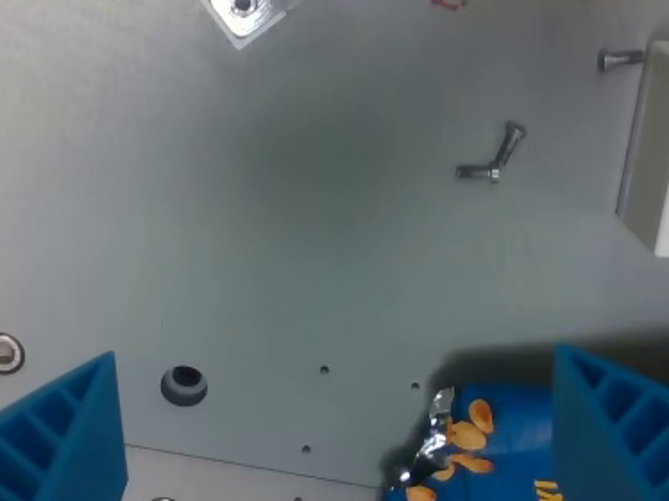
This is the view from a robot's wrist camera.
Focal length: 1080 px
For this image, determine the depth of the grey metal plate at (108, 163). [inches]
15.5
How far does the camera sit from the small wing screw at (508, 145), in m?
0.388
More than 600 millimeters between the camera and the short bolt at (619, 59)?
no
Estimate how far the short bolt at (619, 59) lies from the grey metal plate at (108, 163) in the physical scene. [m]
0.184
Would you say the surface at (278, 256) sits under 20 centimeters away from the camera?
no
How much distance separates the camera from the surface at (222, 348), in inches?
16.5
